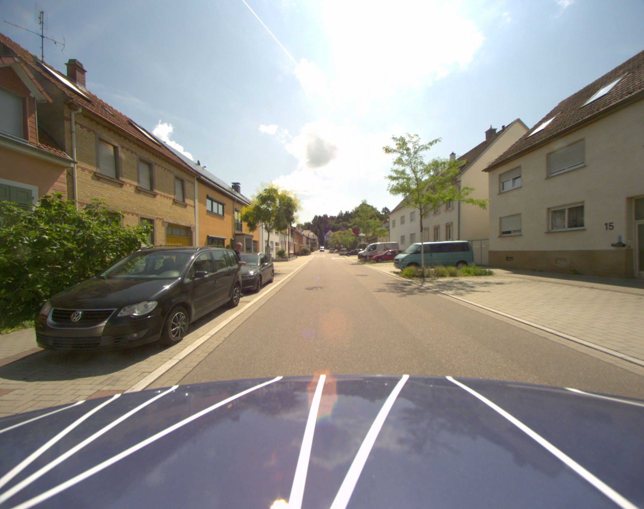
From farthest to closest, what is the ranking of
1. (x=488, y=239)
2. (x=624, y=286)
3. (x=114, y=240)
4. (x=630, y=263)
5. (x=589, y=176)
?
(x=488, y=239), (x=589, y=176), (x=630, y=263), (x=624, y=286), (x=114, y=240)

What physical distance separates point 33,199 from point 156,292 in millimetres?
7658

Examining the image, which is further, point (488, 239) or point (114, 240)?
point (488, 239)

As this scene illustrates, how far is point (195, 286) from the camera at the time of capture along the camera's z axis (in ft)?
14.9

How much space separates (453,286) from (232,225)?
1963 centimetres

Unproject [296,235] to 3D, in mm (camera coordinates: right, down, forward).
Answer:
(-7144, -5184, 67982)

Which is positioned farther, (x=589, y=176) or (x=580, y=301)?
(x=589, y=176)

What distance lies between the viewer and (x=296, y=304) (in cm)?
766

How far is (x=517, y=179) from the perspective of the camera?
1516 cm

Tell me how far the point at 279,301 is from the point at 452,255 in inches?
449

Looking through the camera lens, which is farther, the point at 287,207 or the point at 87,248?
the point at 287,207

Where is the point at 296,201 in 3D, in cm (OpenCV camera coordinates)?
(-182, -375, 1717)

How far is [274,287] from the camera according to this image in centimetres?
1101

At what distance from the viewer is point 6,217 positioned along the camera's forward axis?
579 cm

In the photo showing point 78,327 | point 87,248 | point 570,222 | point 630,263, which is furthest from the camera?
point 570,222

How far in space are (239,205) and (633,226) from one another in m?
26.2

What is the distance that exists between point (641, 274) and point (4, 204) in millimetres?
21374

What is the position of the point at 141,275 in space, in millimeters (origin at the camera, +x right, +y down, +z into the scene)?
(-3979, 454, 5412)

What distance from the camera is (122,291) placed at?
401cm

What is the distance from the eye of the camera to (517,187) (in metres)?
15.4

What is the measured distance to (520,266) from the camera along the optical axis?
14.6 m

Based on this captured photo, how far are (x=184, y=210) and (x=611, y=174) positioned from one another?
70.2 ft

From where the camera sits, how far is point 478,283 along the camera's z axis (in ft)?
36.0
